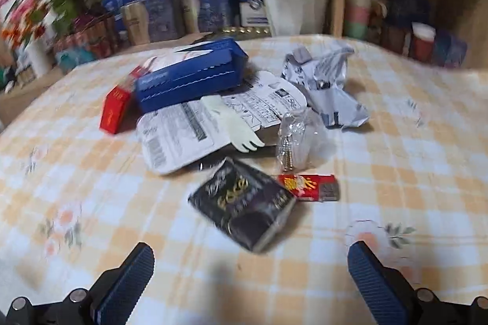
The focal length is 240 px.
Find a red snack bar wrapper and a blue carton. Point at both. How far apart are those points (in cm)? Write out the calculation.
Red snack bar wrapper: at (307, 187), depth ≈ 18.6 cm
Blue carton: at (215, 71), depth ≈ 23.6 cm
Gap across the image ≈ 14.4 cm
Depth gap = 23.6 - 18.6 = 5.0 cm
Distance = sqrt(gap across the image^2 + depth gap^2) = sqrt(14.4^2 + 5.0^2) = 15.2 cm
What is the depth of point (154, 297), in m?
0.14
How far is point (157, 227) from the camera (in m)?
0.18
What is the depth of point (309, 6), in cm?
43.4
